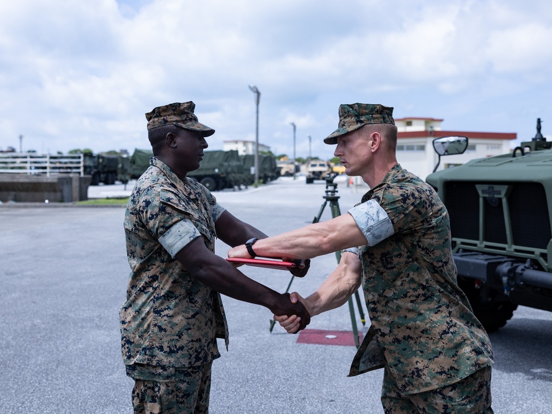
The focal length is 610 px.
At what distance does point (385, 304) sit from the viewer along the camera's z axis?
2.54 meters

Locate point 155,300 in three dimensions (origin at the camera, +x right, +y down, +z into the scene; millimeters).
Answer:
(-515, 401, 2623)

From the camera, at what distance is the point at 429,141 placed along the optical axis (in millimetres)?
40224

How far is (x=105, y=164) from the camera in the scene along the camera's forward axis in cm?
4286

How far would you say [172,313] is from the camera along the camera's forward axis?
8.59ft

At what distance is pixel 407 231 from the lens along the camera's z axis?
7.88 feet

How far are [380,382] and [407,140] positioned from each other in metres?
38.6

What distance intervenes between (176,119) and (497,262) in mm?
3103

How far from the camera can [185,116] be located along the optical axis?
2.77 meters

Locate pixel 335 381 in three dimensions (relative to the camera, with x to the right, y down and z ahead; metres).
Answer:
(0.46, 1.35, 4.70)

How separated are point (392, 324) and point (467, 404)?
1.39ft

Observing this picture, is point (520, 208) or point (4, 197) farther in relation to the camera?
point (4, 197)

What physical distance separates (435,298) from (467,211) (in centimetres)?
318

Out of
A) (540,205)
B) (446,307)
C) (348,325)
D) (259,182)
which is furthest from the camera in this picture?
(259,182)

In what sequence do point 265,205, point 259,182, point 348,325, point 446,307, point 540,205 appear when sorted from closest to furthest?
point 446,307 < point 540,205 < point 348,325 < point 265,205 < point 259,182

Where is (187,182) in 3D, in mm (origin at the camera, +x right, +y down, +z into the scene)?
(-417, -114, 2877)

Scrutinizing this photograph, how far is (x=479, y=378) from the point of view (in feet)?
8.00

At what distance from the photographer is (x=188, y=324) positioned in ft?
8.67

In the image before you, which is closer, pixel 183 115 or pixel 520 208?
pixel 183 115

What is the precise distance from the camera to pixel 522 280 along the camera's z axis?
4.52 m

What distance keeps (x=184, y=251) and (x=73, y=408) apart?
2.35 m

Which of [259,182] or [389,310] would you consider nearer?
[389,310]

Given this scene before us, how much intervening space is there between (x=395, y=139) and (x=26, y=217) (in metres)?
17.9
